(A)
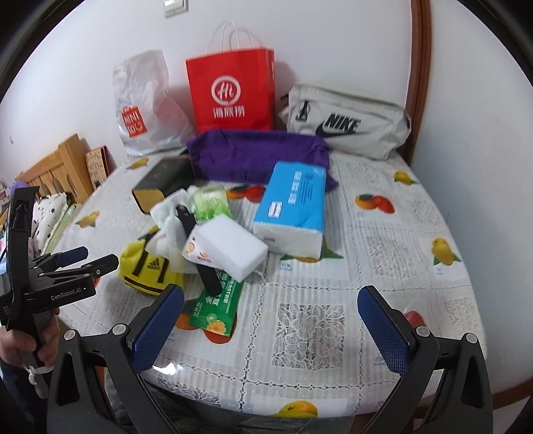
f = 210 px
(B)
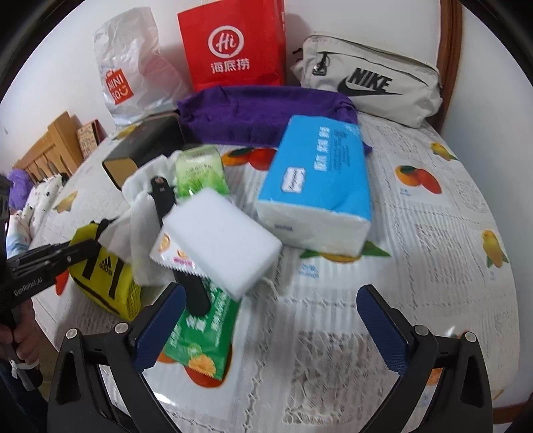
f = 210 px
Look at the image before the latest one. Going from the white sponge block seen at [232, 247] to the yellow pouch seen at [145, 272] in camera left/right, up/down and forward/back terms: 12.8cm left, 3.8cm down and 0.7cm forward.
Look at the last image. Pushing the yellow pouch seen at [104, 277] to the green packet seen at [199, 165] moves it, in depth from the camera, farther
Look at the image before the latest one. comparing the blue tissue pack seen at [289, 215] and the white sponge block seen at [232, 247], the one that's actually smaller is the white sponge block.
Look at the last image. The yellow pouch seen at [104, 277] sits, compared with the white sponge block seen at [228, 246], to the left in the photo.
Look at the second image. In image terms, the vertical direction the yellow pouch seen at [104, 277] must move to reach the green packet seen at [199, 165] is up.
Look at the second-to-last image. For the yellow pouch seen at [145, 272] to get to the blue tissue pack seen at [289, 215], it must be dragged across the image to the right.
